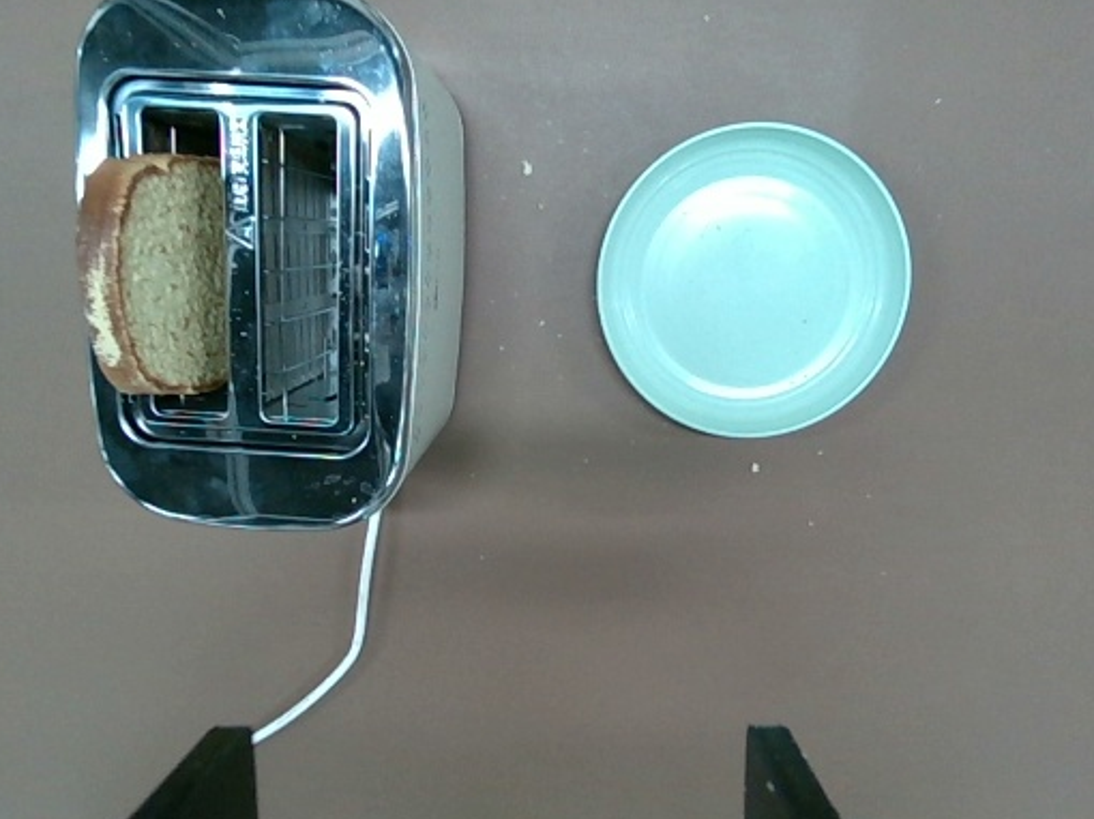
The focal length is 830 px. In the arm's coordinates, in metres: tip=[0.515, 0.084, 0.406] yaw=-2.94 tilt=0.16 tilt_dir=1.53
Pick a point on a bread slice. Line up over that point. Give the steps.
Bread slice: pixel (151, 217)
Going straight down, the gripper lands at: (563, 373)
Gap right in the image ~ -0.164 m
Gap up in the image ~ 0.106 m
Image right, in the arm's axes = (cos(yaw), sin(yaw)) = (cos(-2.94), sin(-2.94)) = (-0.980, -0.200)
Image up, in the arm's axes = (-sin(yaw), cos(yaw)) = (0.200, -0.980)
Move = gap right * image right + gap up * image up = -0.164 * (-0.980, -0.200) + 0.106 * (0.200, -0.980) = (0.182, -0.071) m
Target = tip + move = (0.515, 0.084) + (0.182, -0.071) = (0.697, 0.013) m
Distance to move = sqrt(0.182**2 + (-0.071)**2) = 0.195 m
Lined up before the move (within 0.02 m)? 0.195 >= 0.02, so no
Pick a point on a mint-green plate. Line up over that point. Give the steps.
Mint-green plate: pixel (756, 258)
Going straight down, the gripper lands at: (563, 373)
Gap right in the image ~ 0.127 m
Gap up in the image ~ 0.075 m
Image right, in the arm's axes = (cos(yaw), sin(yaw)) = (cos(-2.94), sin(-2.94)) = (-0.980, -0.200)
Image up, in the arm's axes = (-sin(yaw), cos(yaw)) = (0.200, -0.980)
Move = gap right * image right + gap up * image up = 0.127 * (-0.980, -0.200) + 0.075 * (0.200, -0.980) = (-0.109, -0.099) m
Target = tip + move = (0.515, 0.084) + (-0.109, -0.099) = (0.406, -0.015) m
Distance to move = sqrt((-0.109)**2 + (-0.099)**2) = 0.147 m
Lined up before the move (within 0.02 m)? 0.147 >= 0.02, so no
